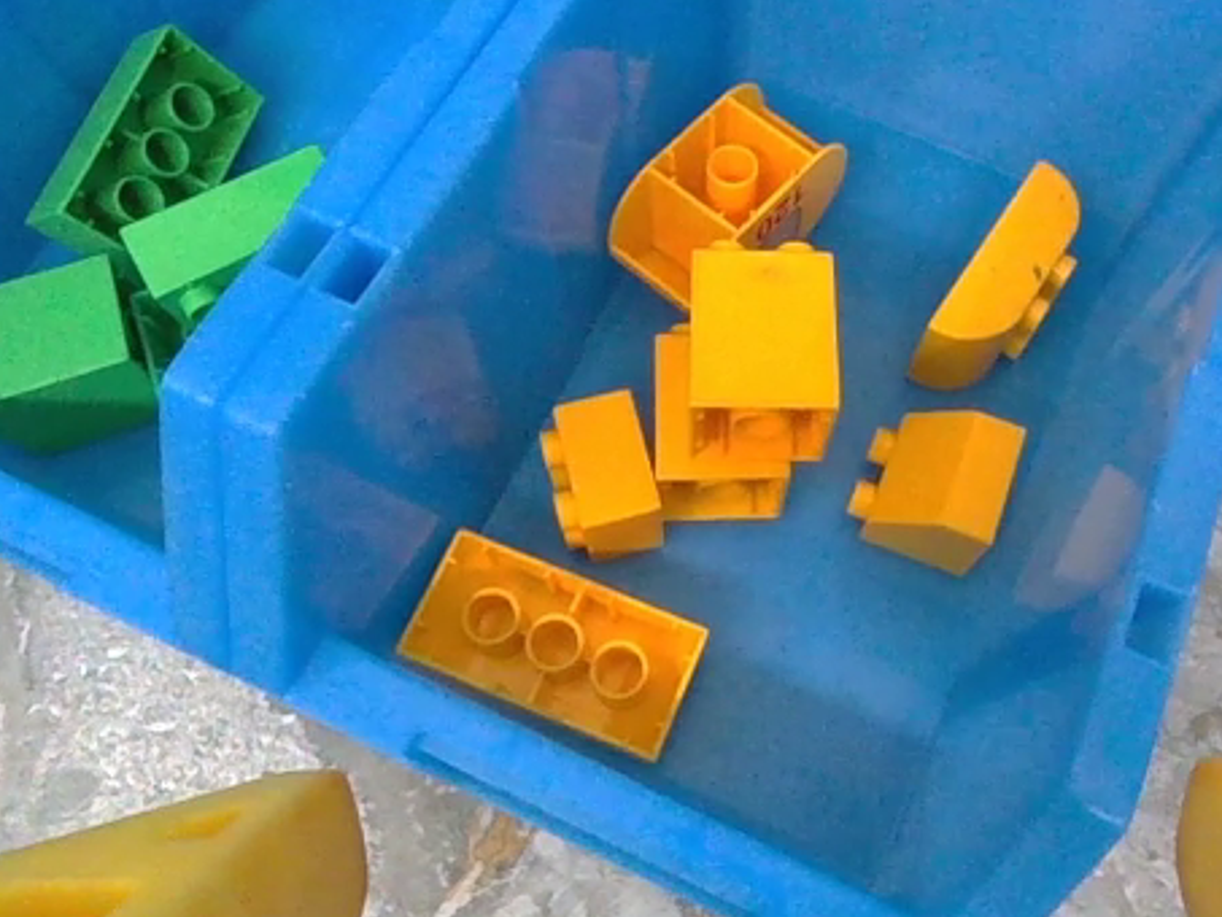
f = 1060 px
> which way does the green brick seen at [184, 249] need to move to get to the orange-yellow lego seen at [516, 627]? left or right?
1) right
2) left
1)
> Which way does the green lego seen at [36, 343] have to go in the picture to reach the orange-yellow lego seen at [516, 627]? Up or down?
1) down
2) up
1)
> To get the green lego seen at [36, 343] to the horizontal middle of the wrist-camera image, which way does it need to be moved sideways?
1) left
2) right
2)
> In the camera image, is the green brick seen at [184, 249] up or down from the orange-yellow lego seen at [516, 627]?
1) up
2) down
1)
> Based on the image, is the orange-yellow lego seen at [516, 627] less than 0.8 in across?
1) Yes
2) No
2)
